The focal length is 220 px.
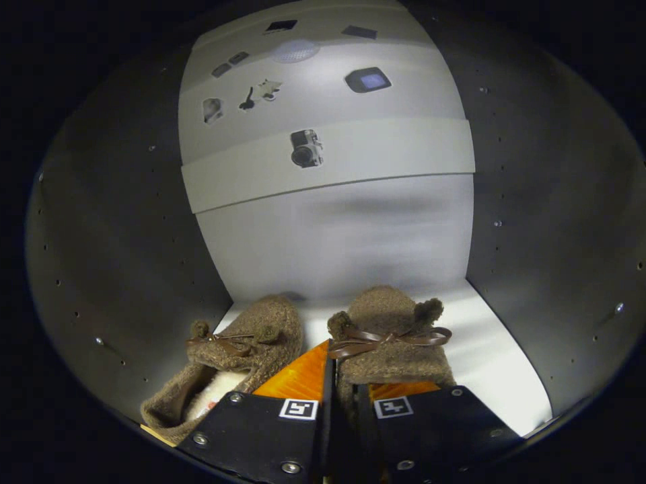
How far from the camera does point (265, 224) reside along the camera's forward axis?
0.797 ft

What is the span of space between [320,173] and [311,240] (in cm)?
8.5

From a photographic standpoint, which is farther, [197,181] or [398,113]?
[197,181]

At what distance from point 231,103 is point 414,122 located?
205 mm

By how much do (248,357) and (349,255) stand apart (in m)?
0.16

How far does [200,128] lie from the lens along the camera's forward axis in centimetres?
20.3

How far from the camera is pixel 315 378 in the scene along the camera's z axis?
0.09m

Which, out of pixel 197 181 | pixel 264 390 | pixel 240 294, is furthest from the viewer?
pixel 240 294

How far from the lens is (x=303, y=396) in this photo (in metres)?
0.07

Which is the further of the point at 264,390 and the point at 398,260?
the point at 398,260

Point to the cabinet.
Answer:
(119, 255)

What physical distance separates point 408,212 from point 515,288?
142mm

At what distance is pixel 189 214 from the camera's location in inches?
9.46

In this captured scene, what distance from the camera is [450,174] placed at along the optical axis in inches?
7.69

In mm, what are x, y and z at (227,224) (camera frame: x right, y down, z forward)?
(-116, -25, 248)

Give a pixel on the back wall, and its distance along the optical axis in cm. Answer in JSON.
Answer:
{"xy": [334, 249], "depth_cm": 24.6}

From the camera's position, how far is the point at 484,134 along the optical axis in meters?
0.14

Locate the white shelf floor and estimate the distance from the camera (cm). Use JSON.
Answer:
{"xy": [496, 356], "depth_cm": 12.1}

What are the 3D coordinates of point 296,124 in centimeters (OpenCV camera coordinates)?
(-3.0, -14.0, 19.7)

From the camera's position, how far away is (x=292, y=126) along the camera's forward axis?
0.650ft
